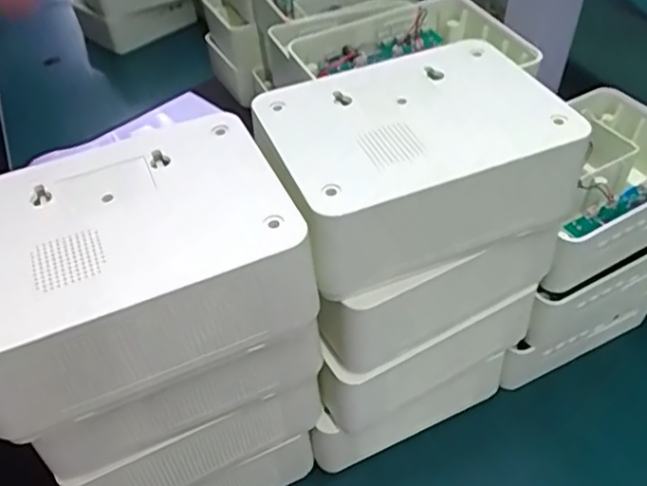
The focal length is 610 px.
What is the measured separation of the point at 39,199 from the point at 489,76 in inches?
8.86

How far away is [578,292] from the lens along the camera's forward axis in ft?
1.27

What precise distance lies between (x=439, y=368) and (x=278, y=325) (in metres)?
0.14

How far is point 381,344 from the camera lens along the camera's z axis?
0.32m

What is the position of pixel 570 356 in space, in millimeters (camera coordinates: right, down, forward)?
(181, 83, 450)

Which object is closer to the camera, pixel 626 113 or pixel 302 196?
pixel 302 196

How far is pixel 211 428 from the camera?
31.0cm

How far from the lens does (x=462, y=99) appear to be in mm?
310

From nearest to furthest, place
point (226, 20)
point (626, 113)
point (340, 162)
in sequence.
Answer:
point (340, 162)
point (626, 113)
point (226, 20)

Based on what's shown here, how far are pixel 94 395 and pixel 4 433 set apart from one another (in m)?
0.04

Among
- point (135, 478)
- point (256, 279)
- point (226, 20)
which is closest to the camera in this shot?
point (256, 279)

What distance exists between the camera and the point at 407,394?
0.37 m

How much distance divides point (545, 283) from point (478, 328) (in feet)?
0.17

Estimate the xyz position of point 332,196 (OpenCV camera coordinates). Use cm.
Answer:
(0.4, -2.0, 26.0)

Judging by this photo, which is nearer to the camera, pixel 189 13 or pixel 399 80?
pixel 399 80

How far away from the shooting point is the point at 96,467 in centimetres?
29.1

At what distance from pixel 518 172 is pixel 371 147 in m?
0.07

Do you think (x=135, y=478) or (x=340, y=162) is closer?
(x=340, y=162)

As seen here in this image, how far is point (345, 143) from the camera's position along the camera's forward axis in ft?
0.92

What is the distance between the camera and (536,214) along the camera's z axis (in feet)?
0.98

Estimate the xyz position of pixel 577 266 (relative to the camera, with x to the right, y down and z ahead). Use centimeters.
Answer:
(15.3, 1.4, 36.9)

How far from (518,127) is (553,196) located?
0.123 feet

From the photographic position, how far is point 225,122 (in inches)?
11.47
